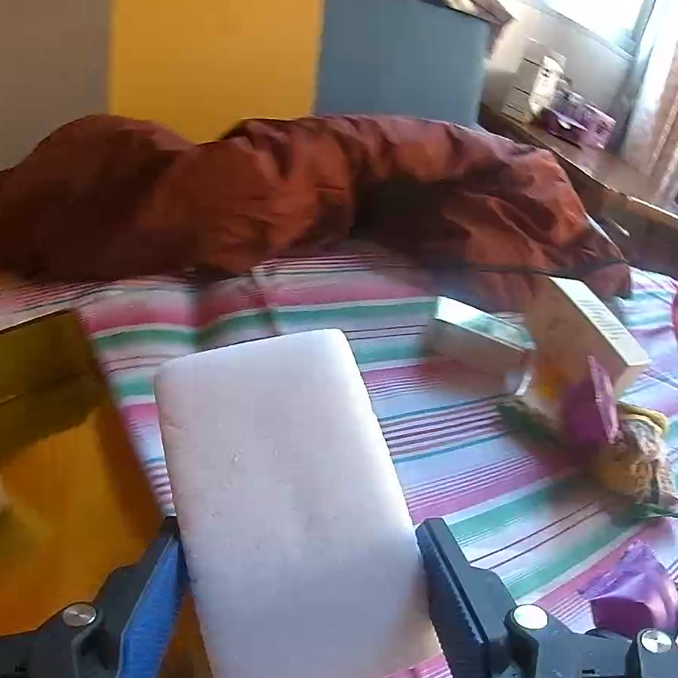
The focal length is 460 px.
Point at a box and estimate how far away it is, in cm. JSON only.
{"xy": [572, 327], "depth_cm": 30.1}
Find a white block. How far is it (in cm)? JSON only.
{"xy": [303, 557], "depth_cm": 10.3}
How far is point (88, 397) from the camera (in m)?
0.255
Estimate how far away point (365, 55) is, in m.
0.686
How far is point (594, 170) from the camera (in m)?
0.810
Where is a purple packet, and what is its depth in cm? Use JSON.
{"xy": [635, 597], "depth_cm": 13.7}
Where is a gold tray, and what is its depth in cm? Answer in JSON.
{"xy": [24, 391], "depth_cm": 24.6}
